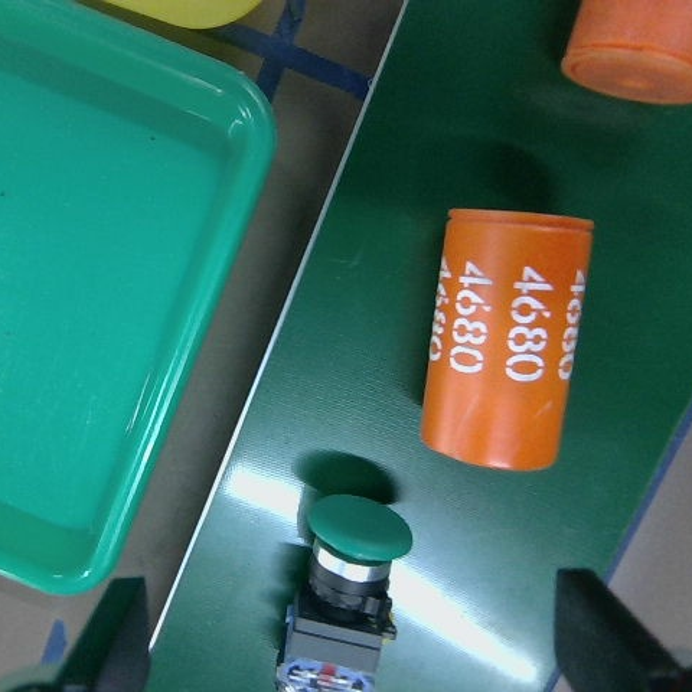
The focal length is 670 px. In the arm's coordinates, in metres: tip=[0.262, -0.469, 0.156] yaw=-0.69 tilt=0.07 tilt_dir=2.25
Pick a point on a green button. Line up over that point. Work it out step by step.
Green button: pixel (362, 529)
Spot straight below the gripper: (346, 475)
Gap right in the image ~ 0.005 m
Gap up in the image ~ -0.015 m
Image right, in the arm's axes = (cos(yaw), sin(yaw)) = (cos(-0.69), sin(-0.69)) = (0.771, -0.637)
Image up, in the arm's axes = (-sin(yaw), cos(yaw)) = (0.637, 0.771)
Move = gap right * image right + gap up * image up = 0.005 * (0.771, -0.637) + (-0.015) * (0.637, 0.771) = (-0.006, -0.015) m
New position = tip + move = (0.262, -0.469) + (-0.006, -0.015) = (0.256, -0.484) m
Distance to move = sqrt((-0.006)**2 + (-0.015)**2) = 0.016 m
Lined up to begin with (within 0.02 m)? 0.016 < 0.02, so yes
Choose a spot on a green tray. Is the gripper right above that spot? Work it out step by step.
Green tray: pixel (49, 169)
Spot straight below the gripper: (346, 475)
Gap right in the image ~ -0.134 m
Gap up in the image ~ 0.126 m
Image right, in the arm's axes = (cos(yaw), sin(yaw)) = (cos(-0.69), sin(-0.69)) = (0.771, -0.637)
Image up, in the arm's axes = (-sin(yaw), cos(yaw)) = (0.637, 0.771)
Move = gap right * image right + gap up * image up = -0.134 * (0.771, -0.637) + 0.126 * (0.637, 0.771) = (-0.023, 0.183) m
New position = tip + move = (0.262, -0.469) + (-0.023, 0.183) = (0.239, -0.286) m
Distance to move = sqrt((-0.023)**2 + 0.183**2) = 0.184 m
Lined up (within 0.02 m)? 0.184 >= 0.02, so no
